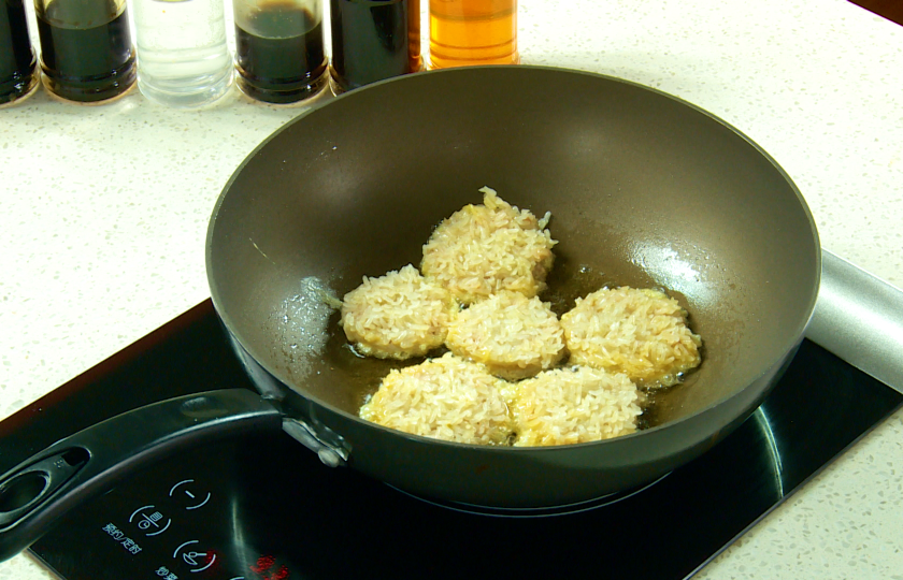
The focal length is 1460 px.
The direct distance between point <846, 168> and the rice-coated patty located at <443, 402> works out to 35.5 centimetres.
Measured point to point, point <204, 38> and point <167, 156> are 8.1 centimetres apart.
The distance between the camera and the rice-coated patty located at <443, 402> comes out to 73.8 centimetres.
